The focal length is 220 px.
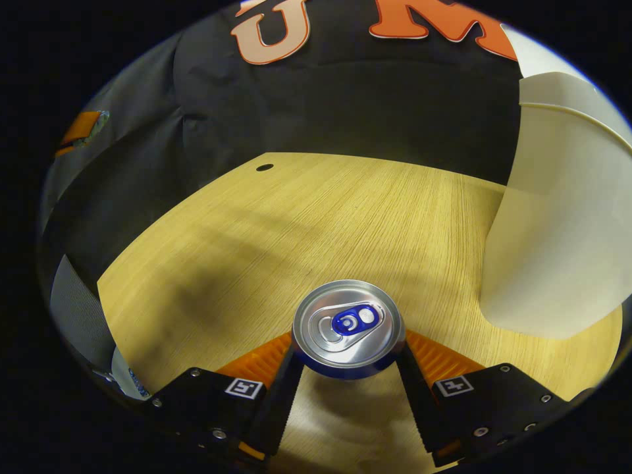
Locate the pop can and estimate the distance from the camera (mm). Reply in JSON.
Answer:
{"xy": [347, 322], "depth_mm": 104}

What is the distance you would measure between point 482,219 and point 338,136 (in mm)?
453

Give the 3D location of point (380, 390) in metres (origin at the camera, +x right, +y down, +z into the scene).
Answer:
(0.053, 0.159, 0.139)

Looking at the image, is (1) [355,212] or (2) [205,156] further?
(2) [205,156]

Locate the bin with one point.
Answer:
(568, 250)

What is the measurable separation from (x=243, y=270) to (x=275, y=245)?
0.212 ft

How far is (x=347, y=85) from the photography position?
15.07 inches

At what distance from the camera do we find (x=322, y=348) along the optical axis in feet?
0.323

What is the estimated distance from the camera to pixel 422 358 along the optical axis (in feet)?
0.295

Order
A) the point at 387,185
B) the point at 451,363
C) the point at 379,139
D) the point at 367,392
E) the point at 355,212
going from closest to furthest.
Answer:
the point at 451,363 < the point at 367,392 < the point at 355,212 < the point at 387,185 < the point at 379,139

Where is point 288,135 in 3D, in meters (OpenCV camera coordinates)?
(-0.102, -0.382, 0.632)

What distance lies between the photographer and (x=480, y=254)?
23.8cm

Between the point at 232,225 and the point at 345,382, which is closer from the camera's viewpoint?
the point at 345,382

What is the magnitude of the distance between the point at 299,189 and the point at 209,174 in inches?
20.44

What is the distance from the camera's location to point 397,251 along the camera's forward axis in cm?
27.3

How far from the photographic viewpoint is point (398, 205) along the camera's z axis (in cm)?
35.7

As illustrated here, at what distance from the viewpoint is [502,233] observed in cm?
17.2

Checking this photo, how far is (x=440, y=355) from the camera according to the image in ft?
0.288

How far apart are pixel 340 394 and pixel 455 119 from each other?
1.866 ft
